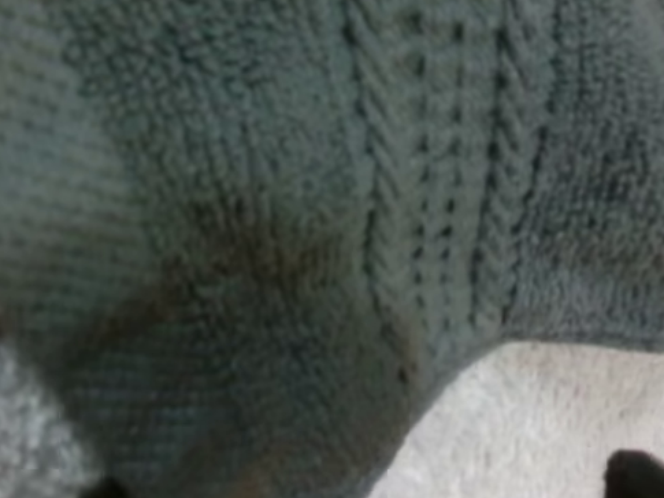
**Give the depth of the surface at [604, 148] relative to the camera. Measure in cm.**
approx. 16 centimeters

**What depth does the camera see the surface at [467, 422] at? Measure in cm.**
approx. 16 centimeters

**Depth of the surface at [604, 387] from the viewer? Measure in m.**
approx. 0.20 meters

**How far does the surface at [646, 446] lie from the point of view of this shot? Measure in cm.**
approx. 24 centimeters

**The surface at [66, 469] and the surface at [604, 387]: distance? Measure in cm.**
approx. 14 centimeters

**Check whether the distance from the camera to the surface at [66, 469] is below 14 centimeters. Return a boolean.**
true

